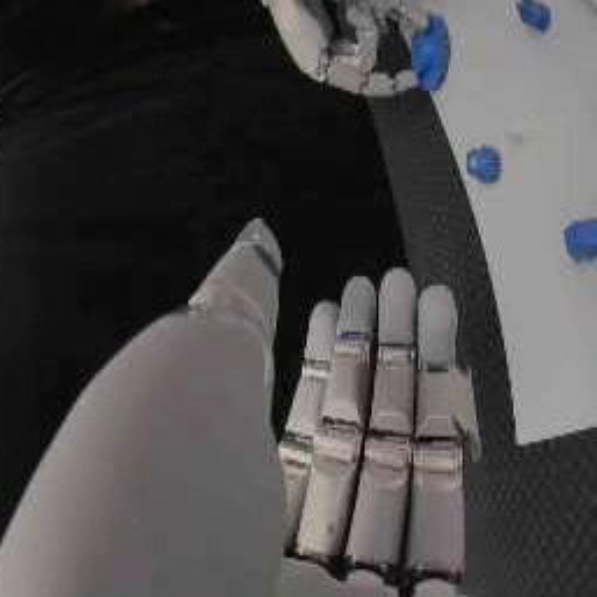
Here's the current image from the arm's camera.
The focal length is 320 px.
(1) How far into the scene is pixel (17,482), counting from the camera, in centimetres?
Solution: Estimated at 50.8 centimetres.
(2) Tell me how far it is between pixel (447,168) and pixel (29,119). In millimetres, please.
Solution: About 1908 millimetres, straight-line.
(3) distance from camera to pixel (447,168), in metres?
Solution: The depth is 0.298 metres.
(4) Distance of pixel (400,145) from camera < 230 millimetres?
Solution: No
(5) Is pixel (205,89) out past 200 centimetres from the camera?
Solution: No
